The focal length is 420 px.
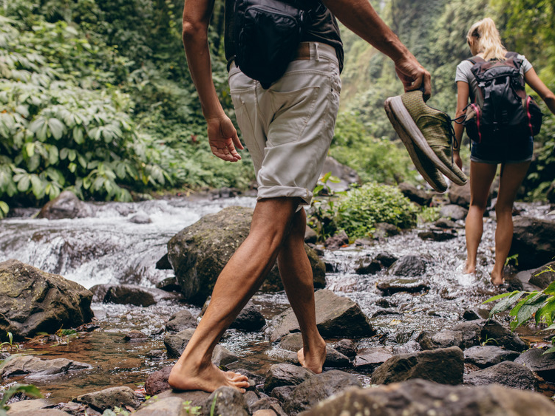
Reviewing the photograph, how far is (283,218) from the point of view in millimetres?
1629

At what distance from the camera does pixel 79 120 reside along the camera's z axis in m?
8.49

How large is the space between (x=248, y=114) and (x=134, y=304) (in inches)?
93.4

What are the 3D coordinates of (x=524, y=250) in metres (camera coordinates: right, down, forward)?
(2.34, 0.40, 3.96)

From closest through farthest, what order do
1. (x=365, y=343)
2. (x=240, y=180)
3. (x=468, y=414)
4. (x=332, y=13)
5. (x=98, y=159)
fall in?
1. (x=468, y=414)
2. (x=332, y=13)
3. (x=365, y=343)
4. (x=98, y=159)
5. (x=240, y=180)

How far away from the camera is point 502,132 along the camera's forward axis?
323 centimetres

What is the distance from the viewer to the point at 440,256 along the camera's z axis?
15.2 ft

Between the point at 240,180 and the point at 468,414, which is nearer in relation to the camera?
the point at 468,414

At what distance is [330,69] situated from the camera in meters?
1.65

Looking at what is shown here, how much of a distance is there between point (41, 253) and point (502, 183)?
16.6 ft

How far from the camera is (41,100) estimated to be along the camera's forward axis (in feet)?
27.9

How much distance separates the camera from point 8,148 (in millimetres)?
7965

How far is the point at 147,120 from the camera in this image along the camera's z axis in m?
12.3

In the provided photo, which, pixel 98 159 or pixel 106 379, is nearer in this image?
pixel 106 379

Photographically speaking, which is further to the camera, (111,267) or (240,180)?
(240,180)

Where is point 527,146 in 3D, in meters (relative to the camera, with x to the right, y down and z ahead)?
(1.95, -0.48, 3.27)

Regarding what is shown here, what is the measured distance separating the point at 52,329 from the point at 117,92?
912cm

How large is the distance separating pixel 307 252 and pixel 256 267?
2325 mm

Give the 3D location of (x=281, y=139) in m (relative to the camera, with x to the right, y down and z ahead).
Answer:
(0.02, -0.27, 1.64)

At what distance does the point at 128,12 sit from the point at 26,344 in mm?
15217

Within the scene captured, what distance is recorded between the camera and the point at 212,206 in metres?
9.04

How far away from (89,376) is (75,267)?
3321mm

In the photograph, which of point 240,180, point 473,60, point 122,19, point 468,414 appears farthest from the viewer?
point 122,19
